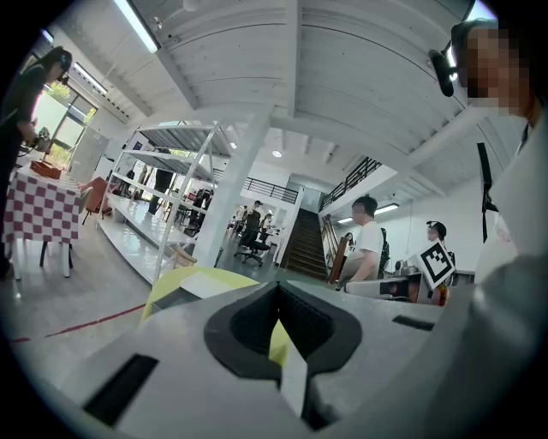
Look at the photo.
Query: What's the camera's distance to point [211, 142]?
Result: Roughly 1.45 m
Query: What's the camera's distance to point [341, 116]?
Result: Roughly 1.49 m
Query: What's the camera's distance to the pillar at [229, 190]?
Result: Roughly 1.46 m
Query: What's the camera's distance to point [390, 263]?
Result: Roughly 2.46 m
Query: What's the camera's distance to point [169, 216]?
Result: Roughly 0.97 m
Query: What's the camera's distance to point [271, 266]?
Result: Roughly 2.97 m
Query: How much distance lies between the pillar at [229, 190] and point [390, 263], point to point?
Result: Roughly 3.80 m
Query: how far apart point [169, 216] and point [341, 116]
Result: Roughly 2.45 m
